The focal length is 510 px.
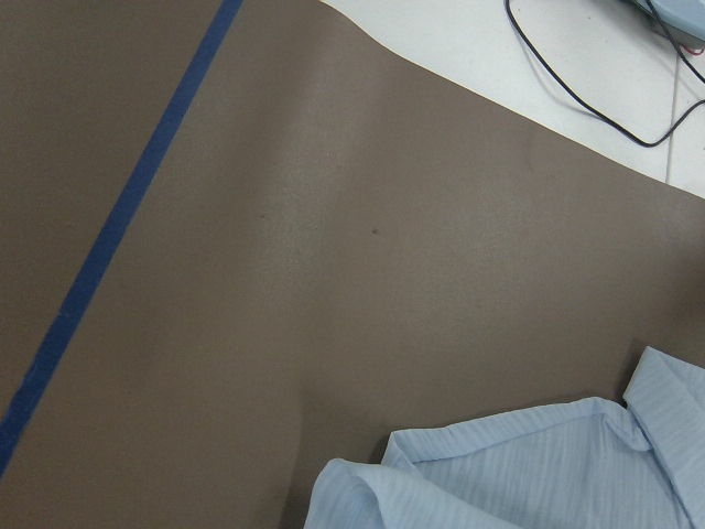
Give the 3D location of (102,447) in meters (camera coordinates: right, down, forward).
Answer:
(-0.105, 0.076, 0.215)

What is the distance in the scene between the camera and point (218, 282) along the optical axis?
0.813 feet

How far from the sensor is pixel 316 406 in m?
0.245

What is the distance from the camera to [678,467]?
11.30 inches

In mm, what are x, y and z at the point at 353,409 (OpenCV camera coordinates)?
(0, 69, 250)

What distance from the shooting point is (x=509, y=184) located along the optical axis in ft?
1.033

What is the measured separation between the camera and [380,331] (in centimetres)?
26.5

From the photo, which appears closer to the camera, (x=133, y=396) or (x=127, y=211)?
(x=133, y=396)

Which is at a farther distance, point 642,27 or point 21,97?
point 642,27

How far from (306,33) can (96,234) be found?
6.55 inches

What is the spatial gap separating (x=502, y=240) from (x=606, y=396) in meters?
0.106

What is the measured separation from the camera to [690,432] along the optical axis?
0.966ft

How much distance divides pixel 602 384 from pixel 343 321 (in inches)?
6.19

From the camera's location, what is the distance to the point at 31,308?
22.1 centimetres

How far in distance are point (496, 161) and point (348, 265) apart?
12.1cm

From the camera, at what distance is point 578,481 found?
0.897 ft

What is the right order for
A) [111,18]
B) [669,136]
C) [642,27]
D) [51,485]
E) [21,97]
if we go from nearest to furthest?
[51,485]
[21,97]
[111,18]
[669,136]
[642,27]

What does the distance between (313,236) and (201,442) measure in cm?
11.3

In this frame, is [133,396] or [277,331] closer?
[133,396]

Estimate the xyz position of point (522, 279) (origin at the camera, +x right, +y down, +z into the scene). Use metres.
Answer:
(0.099, 0.007, 0.299)

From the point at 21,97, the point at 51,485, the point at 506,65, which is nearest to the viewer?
the point at 51,485

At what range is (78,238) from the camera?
9.24 inches

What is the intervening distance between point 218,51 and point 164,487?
0.223m
